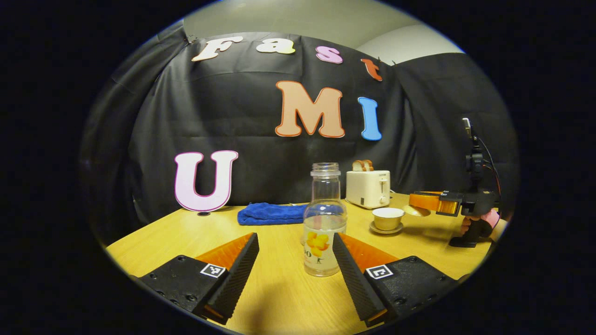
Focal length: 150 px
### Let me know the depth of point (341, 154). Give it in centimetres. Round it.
Approximately 79 centimetres.

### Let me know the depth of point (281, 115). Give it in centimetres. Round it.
Approximately 67 centimetres.

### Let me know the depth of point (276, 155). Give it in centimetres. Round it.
Approximately 70 centimetres.

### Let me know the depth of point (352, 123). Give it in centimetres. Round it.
Approximately 79 centimetres.

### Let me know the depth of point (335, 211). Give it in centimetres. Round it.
Approximately 18 centimetres.

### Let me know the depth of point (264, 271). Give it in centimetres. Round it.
Approximately 20 centimetres.

